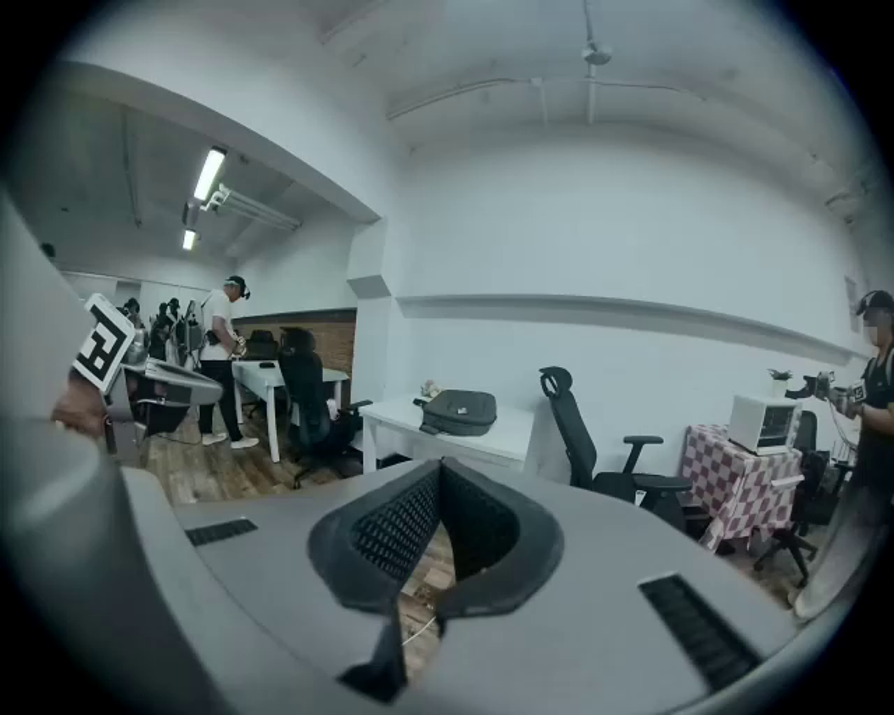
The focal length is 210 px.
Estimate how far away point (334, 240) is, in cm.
211.2
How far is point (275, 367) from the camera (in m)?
1.785
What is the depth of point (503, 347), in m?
1.460
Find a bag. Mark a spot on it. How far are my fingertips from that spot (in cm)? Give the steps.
Where the fingertips would meet: pixel (432, 454), depth ≈ 10.7 cm
Bag: pixel (449, 415), depth ≈ 82.1 cm
Ahead = object depth - fingertip depth = 82.1 - 10.7 = 71.4 cm
Right of the fingertips ≈ 2.1 cm
Down from the fingertips ≈ 18.9 cm
Straight-line distance = √(ahead² + right² + down²) = √(71.4² + 2.1² + 18.9²) = 73.9 cm
